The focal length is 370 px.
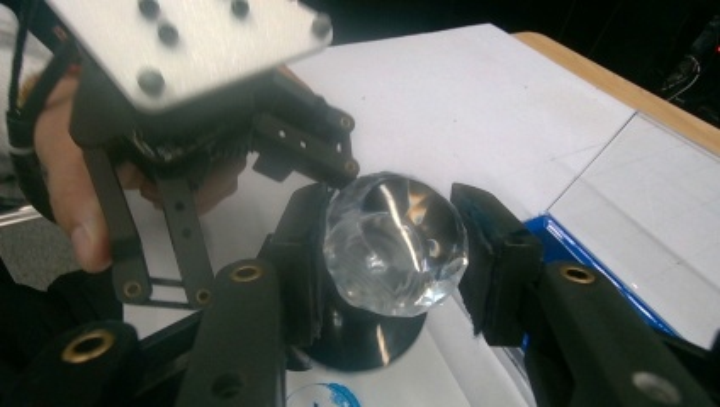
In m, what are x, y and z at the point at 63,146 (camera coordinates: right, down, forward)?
(-0.117, -0.023, 0.145)

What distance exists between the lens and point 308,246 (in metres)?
0.08

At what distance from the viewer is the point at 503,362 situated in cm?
19.9

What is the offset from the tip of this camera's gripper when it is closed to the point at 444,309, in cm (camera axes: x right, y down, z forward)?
(4.2, 5.4, 10.7)

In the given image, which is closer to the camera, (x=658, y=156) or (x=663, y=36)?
(x=658, y=156)

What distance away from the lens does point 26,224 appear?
3.564ft

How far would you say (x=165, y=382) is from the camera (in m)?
0.06

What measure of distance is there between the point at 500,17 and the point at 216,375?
1.52 meters

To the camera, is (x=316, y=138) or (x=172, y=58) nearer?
(x=172, y=58)

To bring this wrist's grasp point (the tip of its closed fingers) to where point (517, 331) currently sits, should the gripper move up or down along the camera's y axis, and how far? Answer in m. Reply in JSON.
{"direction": "down", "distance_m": 0.020}

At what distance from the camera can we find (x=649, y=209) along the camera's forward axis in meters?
0.29

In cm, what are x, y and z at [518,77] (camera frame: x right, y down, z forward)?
(18.6, -14.8, 42.6)

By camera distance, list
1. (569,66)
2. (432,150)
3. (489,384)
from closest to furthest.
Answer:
(489,384)
(432,150)
(569,66)

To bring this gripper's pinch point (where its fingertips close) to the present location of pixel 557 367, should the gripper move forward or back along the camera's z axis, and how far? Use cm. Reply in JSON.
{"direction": "back", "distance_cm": 4.7}

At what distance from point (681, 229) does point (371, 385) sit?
0.26m

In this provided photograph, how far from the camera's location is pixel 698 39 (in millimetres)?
1385

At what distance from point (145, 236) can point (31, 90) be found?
109 mm

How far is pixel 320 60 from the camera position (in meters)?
0.43

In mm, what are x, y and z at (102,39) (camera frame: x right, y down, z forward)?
(-56, -36, 80)

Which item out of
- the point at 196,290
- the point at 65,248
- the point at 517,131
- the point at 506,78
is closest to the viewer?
the point at 196,290

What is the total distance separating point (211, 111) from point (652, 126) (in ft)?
1.40

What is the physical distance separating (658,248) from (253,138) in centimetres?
28.4

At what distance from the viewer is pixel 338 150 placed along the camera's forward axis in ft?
0.55

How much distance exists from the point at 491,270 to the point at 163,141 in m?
0.11

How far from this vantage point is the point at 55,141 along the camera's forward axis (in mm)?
149

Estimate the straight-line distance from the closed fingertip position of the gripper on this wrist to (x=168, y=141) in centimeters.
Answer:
7.9

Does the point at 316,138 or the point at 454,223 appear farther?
the point at 316,138
